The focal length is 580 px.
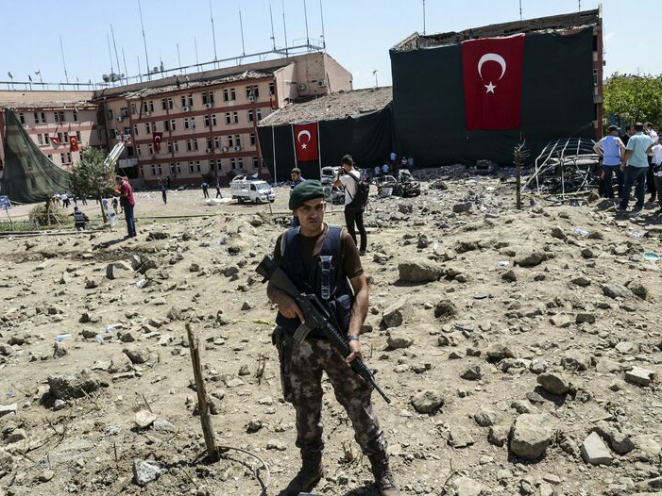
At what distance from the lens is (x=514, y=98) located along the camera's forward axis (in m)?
28.6

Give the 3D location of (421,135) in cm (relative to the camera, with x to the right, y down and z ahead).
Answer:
(488, -608, 3134)

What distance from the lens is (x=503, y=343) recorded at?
200 inches

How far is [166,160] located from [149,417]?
47.2 metres

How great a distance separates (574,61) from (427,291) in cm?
2512

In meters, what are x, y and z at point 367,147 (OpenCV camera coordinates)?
(2.23, -6.09, 35.19)

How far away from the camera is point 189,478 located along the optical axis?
12.1 feet

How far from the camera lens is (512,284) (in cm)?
647

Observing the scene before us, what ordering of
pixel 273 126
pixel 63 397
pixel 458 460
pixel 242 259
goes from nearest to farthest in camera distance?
1. pixel 458 460
2. pixel 63 397
3. pixel 242 259
4. pixel 273 126

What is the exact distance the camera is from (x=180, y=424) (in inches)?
173

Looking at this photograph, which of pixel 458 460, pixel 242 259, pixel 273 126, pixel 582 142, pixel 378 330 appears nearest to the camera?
pixel 458 460

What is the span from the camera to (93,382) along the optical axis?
5.04 metres

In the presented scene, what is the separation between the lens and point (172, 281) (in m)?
9.07

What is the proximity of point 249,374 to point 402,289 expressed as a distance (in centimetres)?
248

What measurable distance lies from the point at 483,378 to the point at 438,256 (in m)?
3.36

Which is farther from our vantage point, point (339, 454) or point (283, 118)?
point (283, 118)

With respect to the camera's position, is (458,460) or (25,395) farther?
(25,395)

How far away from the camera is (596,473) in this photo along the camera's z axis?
134 inches

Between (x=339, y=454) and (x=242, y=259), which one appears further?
(x=242, y=259)

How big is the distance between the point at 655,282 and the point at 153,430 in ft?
17.5

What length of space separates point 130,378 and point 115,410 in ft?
2.21

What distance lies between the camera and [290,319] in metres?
3.23

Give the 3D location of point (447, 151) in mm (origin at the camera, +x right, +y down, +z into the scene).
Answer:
(6137, -5117, 30766)
